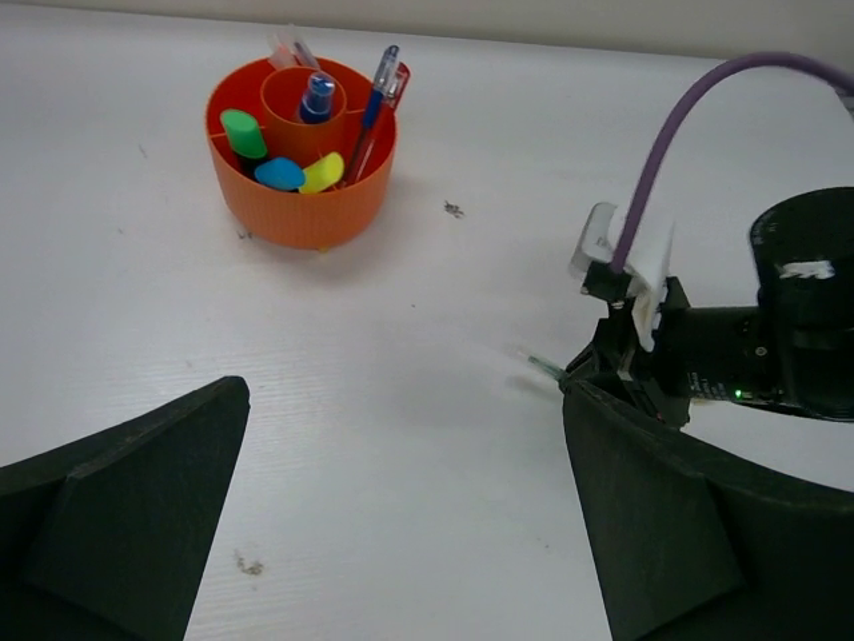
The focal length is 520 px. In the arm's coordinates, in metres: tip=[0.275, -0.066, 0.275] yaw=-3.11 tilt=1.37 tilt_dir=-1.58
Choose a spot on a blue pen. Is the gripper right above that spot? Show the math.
Blue pen: pixel (387, 67)
Where the gripper would land: (344, 518)
Error right in the image ≈ 0.003 m
Error up in the image ≈ 0.320 m
Image right, in the arm's axes = (cos(yaw), sin(yaw)) = (cos(-3.11), sin(-3.11)) = (-1.000, -0.032)
Image up, in the arm's axes = (-sin(yaw), cos(yaw)) = (0.032, -1.000)
Move = error right × image right + error up × image up = 0.003 × (-1.000, -0.032) + 0.320 × (0.032, -1.000) = (0.007, -0.320) m
Target = tip + move = (0.275, -0.066) + (0.007, -0.320) = (0.282, -0.386) m
Distance to move = √(0.007² + (-0.320)²) = 0.320 m
Lined up (within 0.02 m)? 0.320 ≥ 0.02, so no
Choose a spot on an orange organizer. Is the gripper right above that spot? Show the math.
Orange organizer: pixel (303, 221)
Where the gripper would land: (344, 518)
Error right in the image ≈ -0.049 m
Error up in the image ≈ 0.208 m
Image right, in the arm's axes = (cos(yaw), sin(yaw)) = (cos(-3.11), sin(-3.11)) = (-1.000, -0.032)
Image up, in the arm's axes = (-sin(yaw), cos(yaw)) = (0.032, -1.000)
Move = error right × image right + error up × image up = -0.049 × (-1.000, -0.032) + 0.208 × (0.032, -1.000) = (0.056, -0.206) m
Target = tip + move = (0.275, -0.066) + (0.056, -0.206) = (0.331, -0.272) m
Distance to move = √(0.056² + (-0.206)²) = 0.213 m
Lined up (within 0.02 m)? 0.213 ≥ 0.02, so no
